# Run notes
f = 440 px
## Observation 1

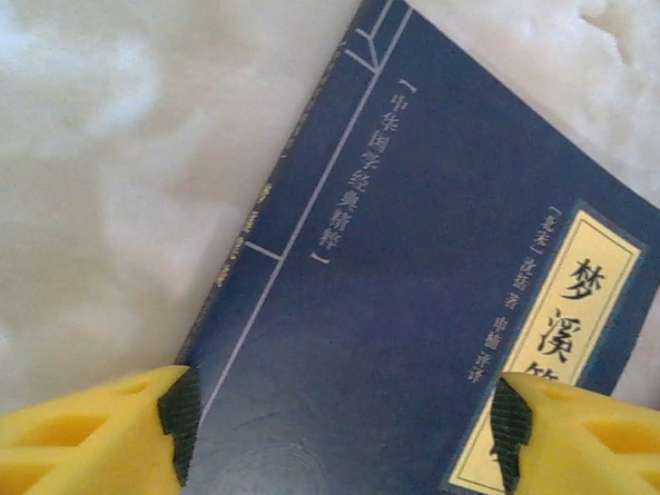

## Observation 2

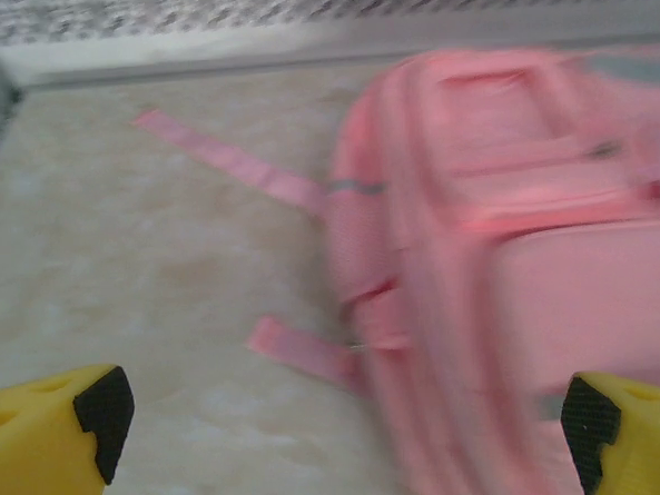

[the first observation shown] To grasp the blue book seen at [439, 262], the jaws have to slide right.
